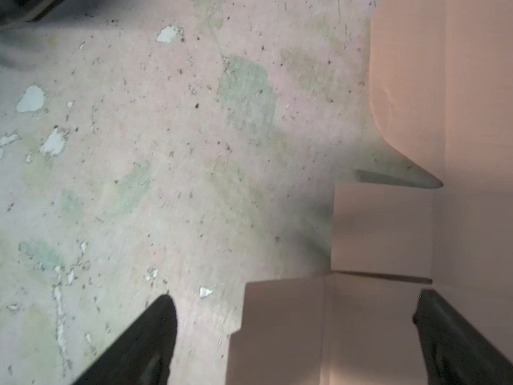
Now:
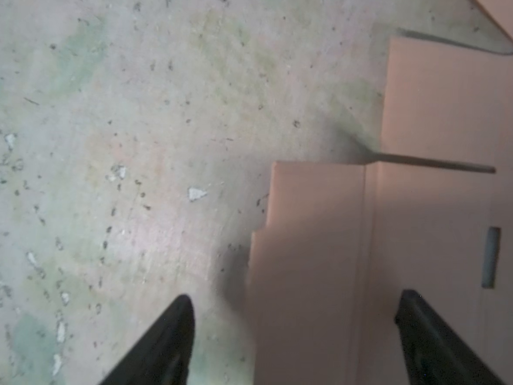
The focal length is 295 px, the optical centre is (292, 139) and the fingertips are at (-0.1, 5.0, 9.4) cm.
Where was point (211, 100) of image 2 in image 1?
[218, 220]
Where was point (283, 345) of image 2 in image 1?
out of view
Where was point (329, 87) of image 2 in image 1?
[301, 211]
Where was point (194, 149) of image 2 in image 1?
[205, 257]
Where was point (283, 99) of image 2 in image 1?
[268, 220]
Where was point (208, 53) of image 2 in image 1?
[216, 186]
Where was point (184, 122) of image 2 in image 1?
[198, 236]
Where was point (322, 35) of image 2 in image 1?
[296, 172]
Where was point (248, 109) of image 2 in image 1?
[243, 227]
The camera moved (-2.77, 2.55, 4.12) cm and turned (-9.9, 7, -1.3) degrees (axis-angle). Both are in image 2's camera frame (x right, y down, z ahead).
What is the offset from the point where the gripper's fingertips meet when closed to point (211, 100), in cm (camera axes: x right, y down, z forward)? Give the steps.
Same point in image 1: (218, 220)
Lens distortion: small, but non-square pixels can throw off triangulation
Estimated depth ~ 11.0 cm
Right of the camera = (x - centre x) * depth / focal length = (211 - 292) * 11.0 / 295 = -3.0 cm
Down from the camera = (y - centre y) * depth / focal length = (100 - 139) * 11.0 / 295 = -1.5 cm
Offset = (right, down, depth) - fingertips = (-3.0, -1.5, 11.0) - (-0.1, 5.0, 9.4) = (-2.9, -6.5, 1.6) cm
Between the fingers? no
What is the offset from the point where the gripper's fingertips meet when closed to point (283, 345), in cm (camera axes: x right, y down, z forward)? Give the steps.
Same point in image 1: out of view, so can't triangulate
Estimated depth ~ 8.8 cm
Right of the camera ~ -0.3 cm
Down from the camera ~ 5.8 cm
Offset = (right, down, depth) - fingertips = (-0.3, 5.8, 8.8) - (-0.1, 5.0, 9.4) = (-0.2, 0.8, -0.6) cm
Between the fingers? yes
